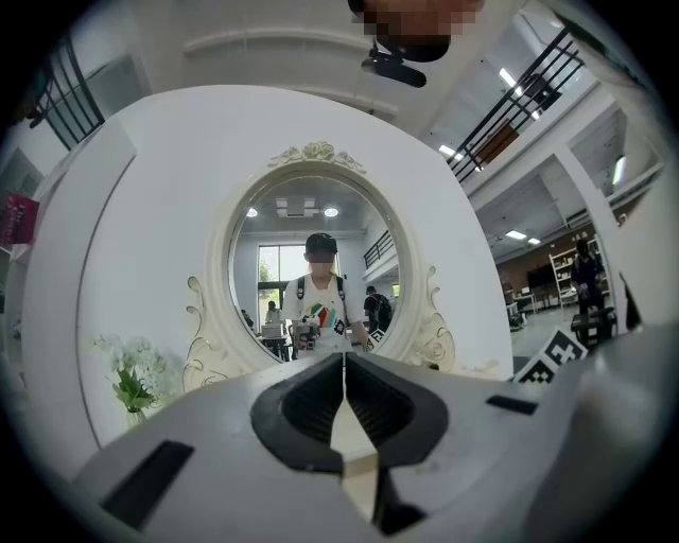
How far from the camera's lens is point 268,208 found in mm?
409

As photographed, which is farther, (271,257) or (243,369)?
(271,257)

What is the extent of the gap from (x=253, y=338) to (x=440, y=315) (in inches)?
18.51

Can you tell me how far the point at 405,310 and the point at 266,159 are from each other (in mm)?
586

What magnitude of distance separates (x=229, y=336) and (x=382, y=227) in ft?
1.58

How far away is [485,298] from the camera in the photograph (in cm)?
53.0

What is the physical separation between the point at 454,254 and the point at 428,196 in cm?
26.6

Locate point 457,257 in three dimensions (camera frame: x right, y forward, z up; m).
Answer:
(0.439, 0.524, 0.061)

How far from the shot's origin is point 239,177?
36.5 cm

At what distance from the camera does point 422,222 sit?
1.657ft

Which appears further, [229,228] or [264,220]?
[264,220]

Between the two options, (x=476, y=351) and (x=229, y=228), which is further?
(x=476, y=351)

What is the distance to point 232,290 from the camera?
31.4 centimetres

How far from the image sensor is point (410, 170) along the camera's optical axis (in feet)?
2.03

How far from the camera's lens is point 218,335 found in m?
0.26

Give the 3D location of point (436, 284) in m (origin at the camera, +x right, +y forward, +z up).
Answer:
(0.277, 0.424, -0.033)

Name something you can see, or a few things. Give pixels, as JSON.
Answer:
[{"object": "oval mirror", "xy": [317, 277]}]

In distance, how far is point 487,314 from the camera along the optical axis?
0.51 m
